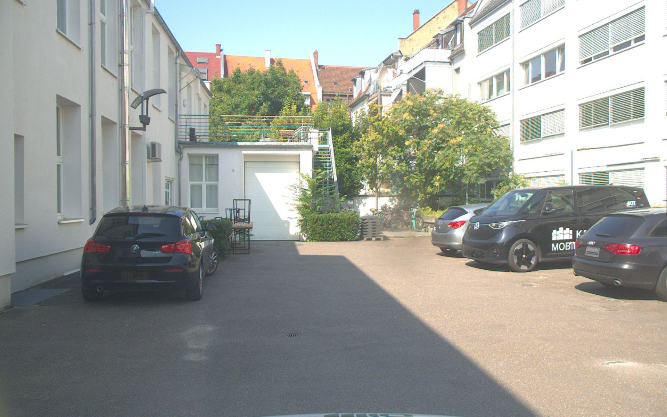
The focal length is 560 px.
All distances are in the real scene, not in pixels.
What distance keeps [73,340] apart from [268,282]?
4918 millimetres

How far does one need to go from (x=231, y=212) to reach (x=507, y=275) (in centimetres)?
1127

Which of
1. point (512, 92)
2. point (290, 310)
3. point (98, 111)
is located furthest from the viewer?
point (512, 92)

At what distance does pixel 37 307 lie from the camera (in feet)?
28.0

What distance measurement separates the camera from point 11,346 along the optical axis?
5878 mm

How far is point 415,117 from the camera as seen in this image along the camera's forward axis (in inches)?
1243

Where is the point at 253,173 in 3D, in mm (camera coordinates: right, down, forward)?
(-3792, -1329, 24854)

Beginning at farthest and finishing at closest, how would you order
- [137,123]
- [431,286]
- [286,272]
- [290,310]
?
[137,123]
[286,272]
[431,286]
[290,310]

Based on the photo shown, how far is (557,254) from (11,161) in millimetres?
10973

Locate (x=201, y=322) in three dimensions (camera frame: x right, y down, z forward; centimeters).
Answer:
(-186, 151, 759)

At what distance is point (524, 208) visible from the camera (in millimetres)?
13079

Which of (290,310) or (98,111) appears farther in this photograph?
(98,111)

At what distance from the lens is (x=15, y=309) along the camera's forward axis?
7.89 metres

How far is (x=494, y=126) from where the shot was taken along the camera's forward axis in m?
31.5

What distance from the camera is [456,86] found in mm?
39693

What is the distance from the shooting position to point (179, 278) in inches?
323

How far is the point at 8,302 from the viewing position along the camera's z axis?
7.76m

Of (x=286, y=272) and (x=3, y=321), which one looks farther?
(x=286, y=272)

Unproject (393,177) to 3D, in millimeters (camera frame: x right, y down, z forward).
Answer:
(3289, -1596, 34144)

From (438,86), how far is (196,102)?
18.0m

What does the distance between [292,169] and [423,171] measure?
9.61 meters

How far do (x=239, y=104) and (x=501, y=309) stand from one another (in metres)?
48.3

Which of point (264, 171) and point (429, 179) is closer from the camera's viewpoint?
point (264, 171)
